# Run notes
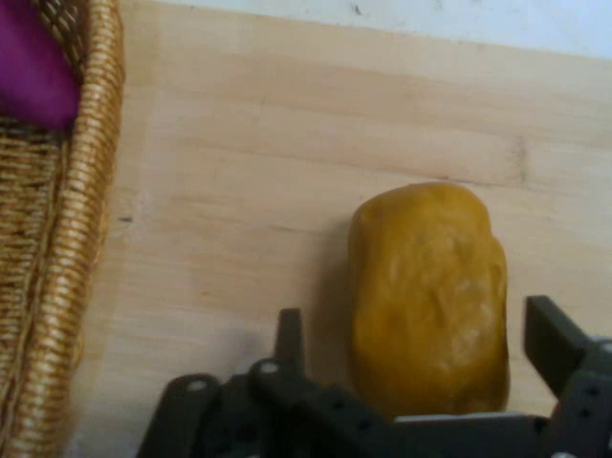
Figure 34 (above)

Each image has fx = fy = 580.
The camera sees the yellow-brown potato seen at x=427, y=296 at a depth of 0.172 m.
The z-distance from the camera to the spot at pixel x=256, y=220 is 0.240 m.
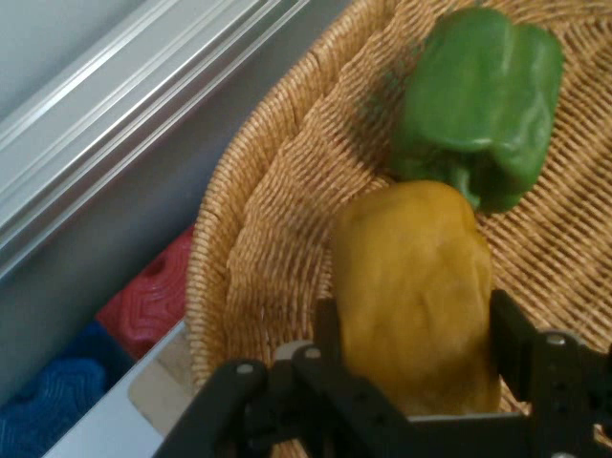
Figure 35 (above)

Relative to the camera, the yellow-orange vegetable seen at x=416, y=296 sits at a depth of 0.169 m.
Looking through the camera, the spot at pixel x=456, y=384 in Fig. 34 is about 0.161 m away.
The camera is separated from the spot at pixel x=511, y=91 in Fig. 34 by 0.261 m.
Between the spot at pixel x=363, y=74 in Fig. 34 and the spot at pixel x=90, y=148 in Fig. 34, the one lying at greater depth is the spot at pixel x=363, y=74 in Fig. 34.
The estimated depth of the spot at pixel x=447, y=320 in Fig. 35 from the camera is 0.166 m.
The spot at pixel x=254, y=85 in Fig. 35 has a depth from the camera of 0.481 m.
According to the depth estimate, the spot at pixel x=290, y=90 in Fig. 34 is 0.259 m from the camera.
